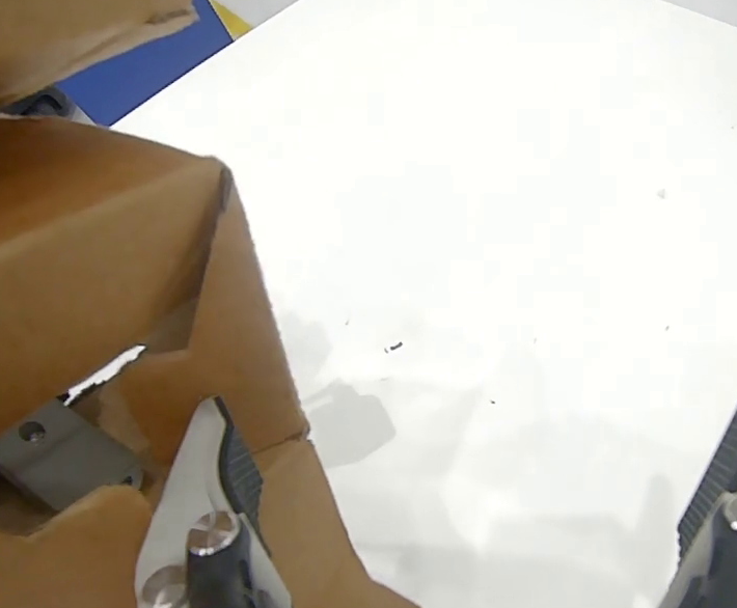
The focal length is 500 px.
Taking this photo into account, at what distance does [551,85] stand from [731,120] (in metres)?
0.144

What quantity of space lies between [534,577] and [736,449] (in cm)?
18.4

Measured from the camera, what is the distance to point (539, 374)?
0.280m

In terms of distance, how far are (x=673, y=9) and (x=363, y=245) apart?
1.146ft

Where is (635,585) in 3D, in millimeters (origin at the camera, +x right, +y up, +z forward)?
(126, -133, 203)

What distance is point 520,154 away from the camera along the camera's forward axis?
15.19 inches

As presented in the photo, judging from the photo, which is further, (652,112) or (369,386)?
(652,112)

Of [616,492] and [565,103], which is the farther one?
[565,103]

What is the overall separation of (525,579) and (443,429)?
0.093m

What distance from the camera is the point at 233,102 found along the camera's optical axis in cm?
56.5

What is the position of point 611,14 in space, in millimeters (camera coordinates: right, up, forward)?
(222, 266, 448)

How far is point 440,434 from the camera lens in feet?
0.927

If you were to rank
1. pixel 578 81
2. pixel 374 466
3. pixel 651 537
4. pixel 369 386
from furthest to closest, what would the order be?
pixel 578 81 > pixel 369 386 > pixel 374 466 > pixel 651 537

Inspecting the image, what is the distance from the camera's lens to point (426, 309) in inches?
13.18

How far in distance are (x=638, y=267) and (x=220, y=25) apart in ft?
4.917

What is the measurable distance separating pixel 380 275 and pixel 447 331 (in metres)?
0.073

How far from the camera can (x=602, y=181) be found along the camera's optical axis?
1.127 ft

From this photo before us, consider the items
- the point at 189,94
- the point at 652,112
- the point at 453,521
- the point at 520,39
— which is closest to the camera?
the point at 453,521

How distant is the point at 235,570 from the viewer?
7.7 centimetres

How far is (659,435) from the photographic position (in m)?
0.236

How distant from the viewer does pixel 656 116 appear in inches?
14.19

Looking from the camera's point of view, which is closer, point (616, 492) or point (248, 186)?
point (616, 492)

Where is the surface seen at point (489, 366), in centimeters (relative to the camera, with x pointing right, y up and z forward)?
(7.6, -3.7, 29.4)
